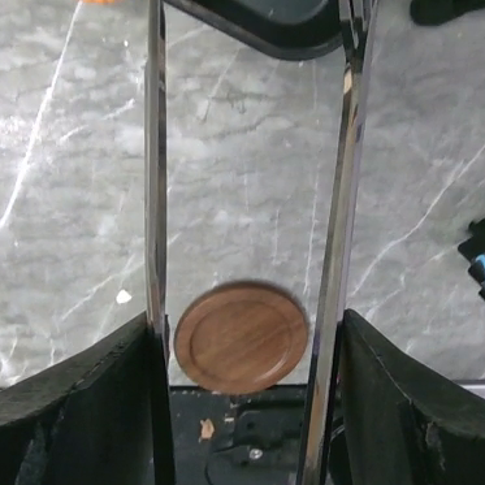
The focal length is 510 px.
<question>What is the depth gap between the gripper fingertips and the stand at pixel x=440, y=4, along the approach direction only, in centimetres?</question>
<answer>17.0 cm</answer>
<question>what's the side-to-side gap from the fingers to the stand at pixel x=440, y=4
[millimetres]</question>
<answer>87 mm to the right</answer>
